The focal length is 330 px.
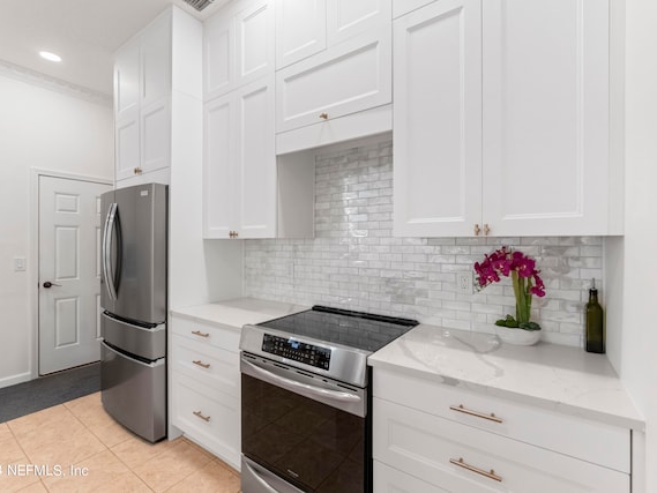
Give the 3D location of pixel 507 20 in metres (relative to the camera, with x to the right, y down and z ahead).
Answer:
(0.68, -0.85, 1.22)

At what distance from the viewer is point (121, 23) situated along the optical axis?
2409 millimetres

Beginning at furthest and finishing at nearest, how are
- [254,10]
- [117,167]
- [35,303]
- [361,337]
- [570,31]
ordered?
[35,303] > [117,167] > [254,10] > [361,337] > [570,31]

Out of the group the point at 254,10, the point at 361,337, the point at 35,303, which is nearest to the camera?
the point at 361,337

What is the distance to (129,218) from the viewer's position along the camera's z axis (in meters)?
2.29

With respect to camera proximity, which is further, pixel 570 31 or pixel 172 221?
pixel 172 221

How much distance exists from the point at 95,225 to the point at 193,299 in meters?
2.13

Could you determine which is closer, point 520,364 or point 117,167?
point 520,364

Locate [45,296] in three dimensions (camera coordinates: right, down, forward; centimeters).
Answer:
(-282, 50, 328)

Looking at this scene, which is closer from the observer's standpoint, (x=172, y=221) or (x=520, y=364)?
(x=520, y=364)

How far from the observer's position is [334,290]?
7.18 feet

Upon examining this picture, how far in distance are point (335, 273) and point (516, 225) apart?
120 cm

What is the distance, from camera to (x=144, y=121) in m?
2.45

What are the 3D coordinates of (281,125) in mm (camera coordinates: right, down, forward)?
(-275, -711, 1915)

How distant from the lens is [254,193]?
208cm

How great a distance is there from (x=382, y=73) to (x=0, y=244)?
12.0 feet

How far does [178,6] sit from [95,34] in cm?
83

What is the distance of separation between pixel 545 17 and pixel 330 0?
3.46 ft

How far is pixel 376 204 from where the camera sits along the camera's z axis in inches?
78.3

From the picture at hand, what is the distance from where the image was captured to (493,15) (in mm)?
1242

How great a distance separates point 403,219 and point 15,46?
3566mm

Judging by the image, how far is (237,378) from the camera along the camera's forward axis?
1.85 meters

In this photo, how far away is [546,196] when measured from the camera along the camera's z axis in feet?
3.83
